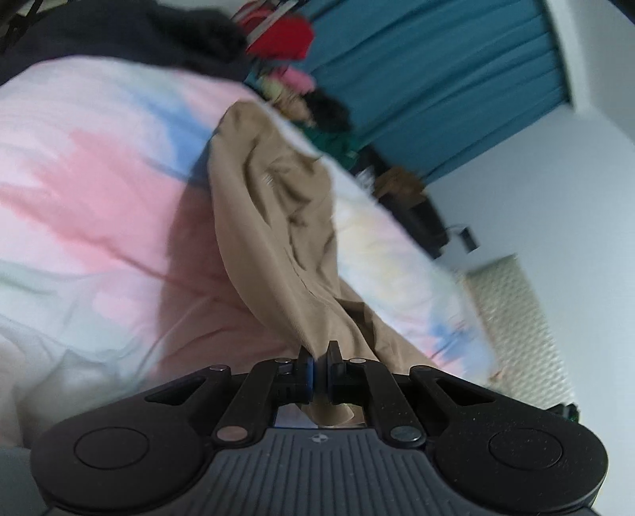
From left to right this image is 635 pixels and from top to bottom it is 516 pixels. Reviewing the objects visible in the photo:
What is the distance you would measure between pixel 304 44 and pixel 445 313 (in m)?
1.342

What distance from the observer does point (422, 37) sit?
4.163 ft

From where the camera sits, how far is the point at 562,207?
4.703 ft

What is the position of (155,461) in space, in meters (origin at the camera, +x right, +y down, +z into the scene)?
(-0.034, 0.039, 0.045)

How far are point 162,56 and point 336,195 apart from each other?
53.8 centimetres

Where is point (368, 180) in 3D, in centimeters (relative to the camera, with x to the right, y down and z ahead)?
(31.1, -60.5, 181.5)

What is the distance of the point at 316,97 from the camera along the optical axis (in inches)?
55.56

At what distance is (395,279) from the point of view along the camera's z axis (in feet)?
2.896

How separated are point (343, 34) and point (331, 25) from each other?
0.090 m

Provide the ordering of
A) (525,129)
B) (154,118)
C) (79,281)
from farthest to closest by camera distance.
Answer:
(525,129)
(154,118)
(79,281)

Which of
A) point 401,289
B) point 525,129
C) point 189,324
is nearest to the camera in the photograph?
point 189,324

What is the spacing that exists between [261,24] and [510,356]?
200.0 cm

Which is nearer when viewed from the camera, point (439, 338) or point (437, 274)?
point (439, 338)

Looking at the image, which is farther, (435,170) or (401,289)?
(435,170)

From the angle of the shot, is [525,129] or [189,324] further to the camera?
[525,129]

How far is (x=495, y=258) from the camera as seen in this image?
1.705 m

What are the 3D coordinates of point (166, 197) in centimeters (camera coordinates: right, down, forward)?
(-19.2, -9.7, 32.6)

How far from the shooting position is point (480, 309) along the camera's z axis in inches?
60.96

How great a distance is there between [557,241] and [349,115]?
1.560 meters

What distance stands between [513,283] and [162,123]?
1808mm

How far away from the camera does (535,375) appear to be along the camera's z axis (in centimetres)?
120.5

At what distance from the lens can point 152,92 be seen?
369mm

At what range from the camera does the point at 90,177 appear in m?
0.233
